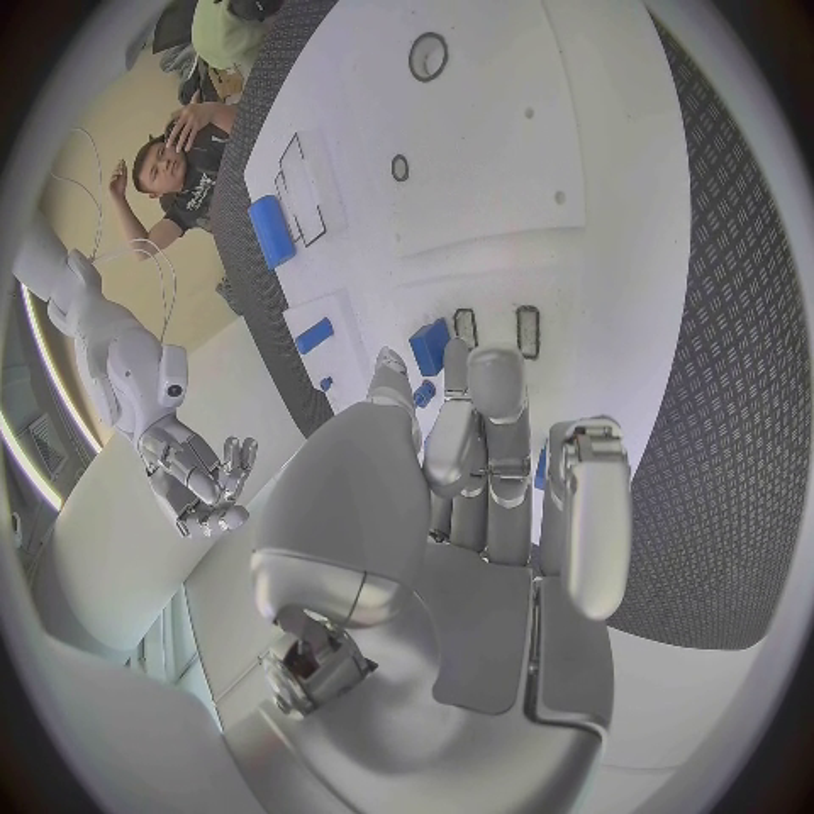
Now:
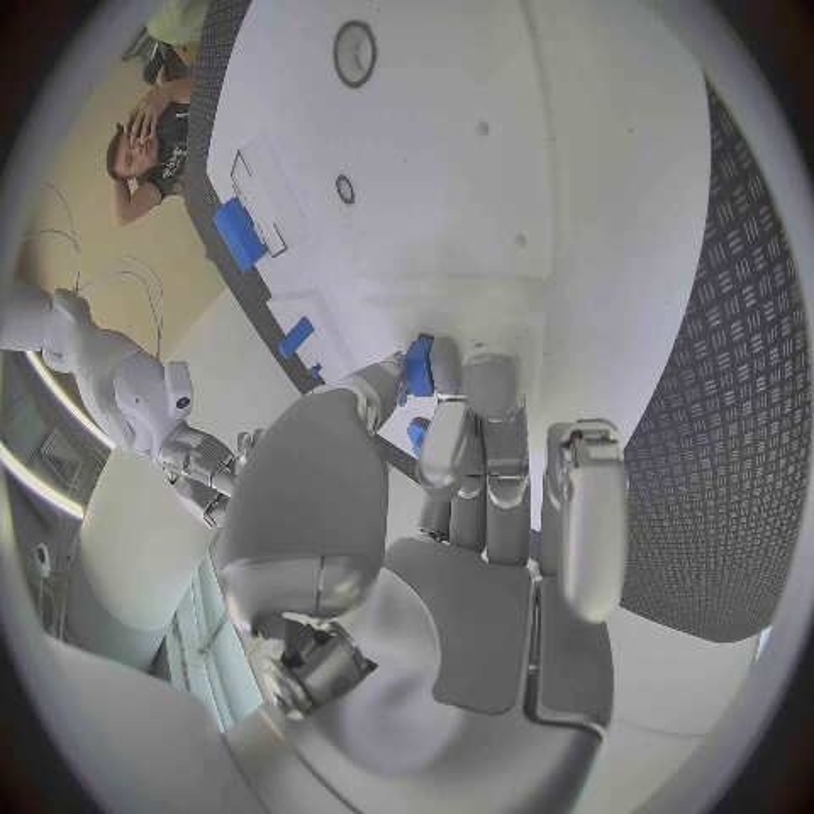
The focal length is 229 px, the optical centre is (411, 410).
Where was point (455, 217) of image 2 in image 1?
[503, 184]
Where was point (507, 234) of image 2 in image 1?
[548, 194]
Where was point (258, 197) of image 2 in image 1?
[304, 183]
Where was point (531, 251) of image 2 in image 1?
[567, 206]
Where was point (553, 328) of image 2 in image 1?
[587, 281]
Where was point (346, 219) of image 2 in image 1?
[395, 198]
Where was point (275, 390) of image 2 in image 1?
[271, 432]
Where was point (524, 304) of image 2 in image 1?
[561, 261]
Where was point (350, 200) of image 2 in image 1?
[403, 179]
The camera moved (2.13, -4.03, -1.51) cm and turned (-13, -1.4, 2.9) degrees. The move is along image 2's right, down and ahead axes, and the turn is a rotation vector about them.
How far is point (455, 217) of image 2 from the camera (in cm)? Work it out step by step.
Match in image 1: (503, 184)
Lens distortion: too large to triangulate
Depth ~ 7.1 cm
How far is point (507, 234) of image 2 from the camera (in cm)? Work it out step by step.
Match in image 1: (548, 194)
Lens distortion: too large to triangulate
Depth ~ 6.4 cm
